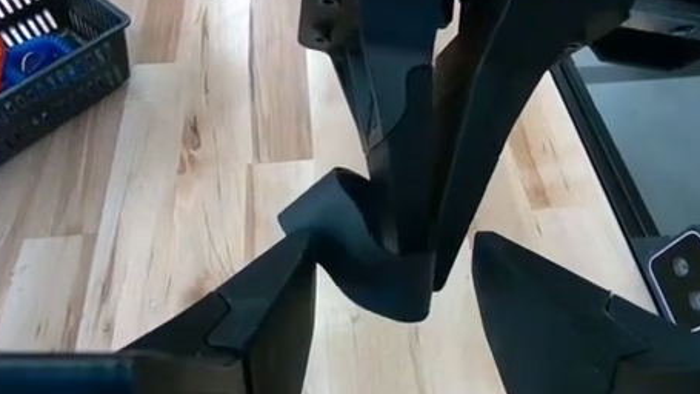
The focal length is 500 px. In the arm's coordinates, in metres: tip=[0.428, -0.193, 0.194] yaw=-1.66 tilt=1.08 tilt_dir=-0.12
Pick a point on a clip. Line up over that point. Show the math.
Clip: pixel (377, 254)
Going straight down, the gripper lands at: (395, 260)
Gap right in the picture ≈ -0.004 m
Gap up in the picture ≈ 0.001 m
Picture right, in the arm's axes = (cos(yaw), sin(yaw)) = (cos(-1.66), sin(-1.66)) = (-0.089, -0.996)
Picture up, in the arm's axes = (-sin(yaw), cos(yaw)) = (0.996, -0.089)
Move = gap right * picture right + gap up * picture up = -0.004 * (-0.089, -0.996) + 0.001 * (0.996, -0.089) = (0.001, 0.004) m
Goal = tip + move = (0.428, -0.193) + (0.001, 0.004) = (0.429, -0.189) m
Length of the move = sqrt(0.001^2 + 0.004^2) = 0.004 m
Already lined up (within 0.02 m)? 0.004 < 0.02, so yes
